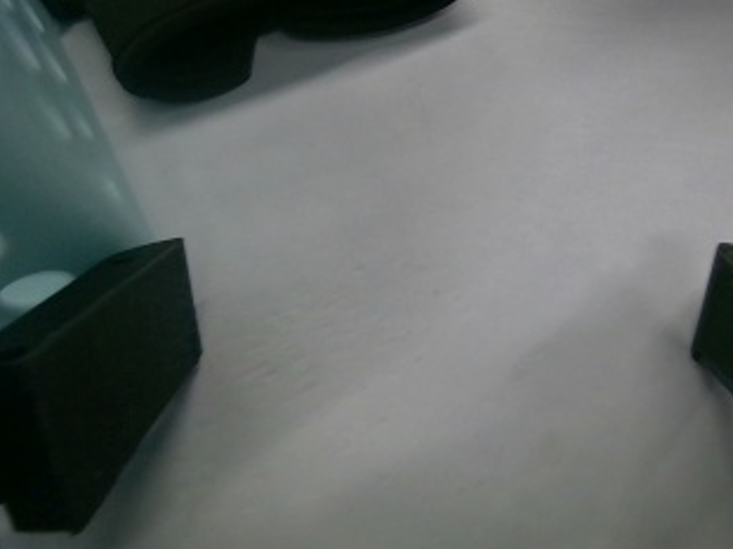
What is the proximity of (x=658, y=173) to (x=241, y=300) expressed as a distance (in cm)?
9.4

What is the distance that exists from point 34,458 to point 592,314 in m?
0.09

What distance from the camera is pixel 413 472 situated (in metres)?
0.09

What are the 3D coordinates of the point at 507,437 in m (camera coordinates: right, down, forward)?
(0.025, 0.029, 0.089)

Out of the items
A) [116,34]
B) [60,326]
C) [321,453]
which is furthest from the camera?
[116,34]

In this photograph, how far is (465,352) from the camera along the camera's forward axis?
0.10 meters

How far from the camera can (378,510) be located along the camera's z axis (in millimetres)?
85

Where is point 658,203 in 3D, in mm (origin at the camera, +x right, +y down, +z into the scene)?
(64, -15, 106)

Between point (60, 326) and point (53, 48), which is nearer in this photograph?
point (60, 326)

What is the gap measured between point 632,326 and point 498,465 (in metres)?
0.04

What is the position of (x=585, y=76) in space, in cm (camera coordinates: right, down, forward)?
(5.4, -4.9, 12.2)

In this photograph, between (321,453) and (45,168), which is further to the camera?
(321,453)

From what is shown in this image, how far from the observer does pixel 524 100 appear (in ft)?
0.39

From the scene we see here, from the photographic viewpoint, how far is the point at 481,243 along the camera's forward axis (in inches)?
4.11

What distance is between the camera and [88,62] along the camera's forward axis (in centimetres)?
13.1

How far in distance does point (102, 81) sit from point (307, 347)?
8.5 centimetres

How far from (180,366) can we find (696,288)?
0.320 ft

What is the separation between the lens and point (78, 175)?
71 millimetres

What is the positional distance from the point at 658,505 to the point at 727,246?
0.147 feet

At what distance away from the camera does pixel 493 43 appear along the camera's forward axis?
12.7 centimetres

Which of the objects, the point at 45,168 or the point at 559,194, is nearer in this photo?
the point at 45,168

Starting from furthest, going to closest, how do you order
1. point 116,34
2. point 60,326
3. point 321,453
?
point 116,34 > point 321,453 > point 60,326

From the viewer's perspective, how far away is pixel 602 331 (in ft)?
0.31
